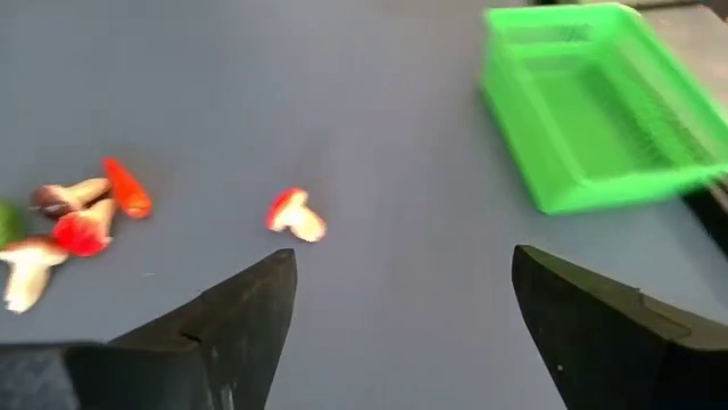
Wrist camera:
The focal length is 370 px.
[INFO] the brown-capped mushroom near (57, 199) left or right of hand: left
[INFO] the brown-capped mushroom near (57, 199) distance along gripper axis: 98mm
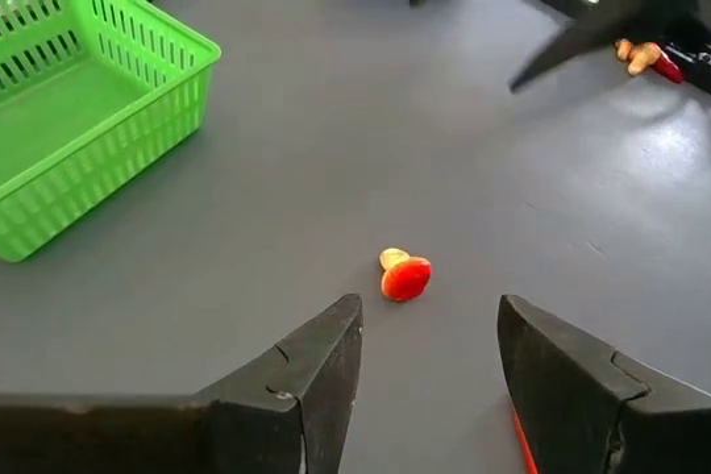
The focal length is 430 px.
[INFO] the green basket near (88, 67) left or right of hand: left
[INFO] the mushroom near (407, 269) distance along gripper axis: 113mm
